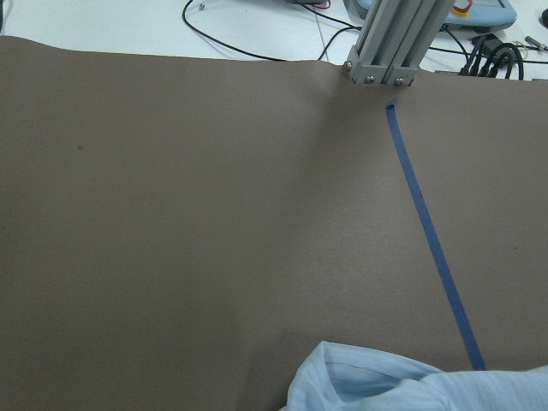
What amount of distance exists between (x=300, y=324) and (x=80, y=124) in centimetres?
23.6

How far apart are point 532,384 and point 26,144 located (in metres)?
0.405

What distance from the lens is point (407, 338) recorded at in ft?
0.906

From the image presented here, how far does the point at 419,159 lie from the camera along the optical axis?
0.370 m

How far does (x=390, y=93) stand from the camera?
0.409m

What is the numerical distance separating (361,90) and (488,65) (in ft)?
0.889

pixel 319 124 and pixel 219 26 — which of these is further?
pixel 219 26

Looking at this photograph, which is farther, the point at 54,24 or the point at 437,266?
the point at 54,24

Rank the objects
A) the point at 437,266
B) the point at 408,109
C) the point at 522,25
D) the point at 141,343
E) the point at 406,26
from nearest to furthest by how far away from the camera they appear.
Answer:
the point at 141,343 → the point at 437,266 → the point at 406,26 → the point at 408,109 → the point at 522,25

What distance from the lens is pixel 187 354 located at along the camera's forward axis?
0.247 metres

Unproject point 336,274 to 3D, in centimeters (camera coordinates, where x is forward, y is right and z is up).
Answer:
(29.3, 4.5, -4.9)

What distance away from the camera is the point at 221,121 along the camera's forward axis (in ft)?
1.161

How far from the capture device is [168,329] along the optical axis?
0.829 ft

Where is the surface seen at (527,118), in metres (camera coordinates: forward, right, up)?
(0.430, 0.274, 0.097)

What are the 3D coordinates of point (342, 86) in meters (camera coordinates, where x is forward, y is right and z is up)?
(0.404, 0.068, 0.123)

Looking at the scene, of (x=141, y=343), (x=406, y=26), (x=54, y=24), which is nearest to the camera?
(x=141, y=343)

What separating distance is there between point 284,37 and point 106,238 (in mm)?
454

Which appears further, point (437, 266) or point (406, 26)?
point (406, 26)

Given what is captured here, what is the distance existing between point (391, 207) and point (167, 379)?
215mm

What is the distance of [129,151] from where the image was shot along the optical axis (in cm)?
32.0

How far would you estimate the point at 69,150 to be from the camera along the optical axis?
0.311m

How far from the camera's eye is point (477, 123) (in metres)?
0.411

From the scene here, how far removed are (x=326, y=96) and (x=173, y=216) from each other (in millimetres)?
198
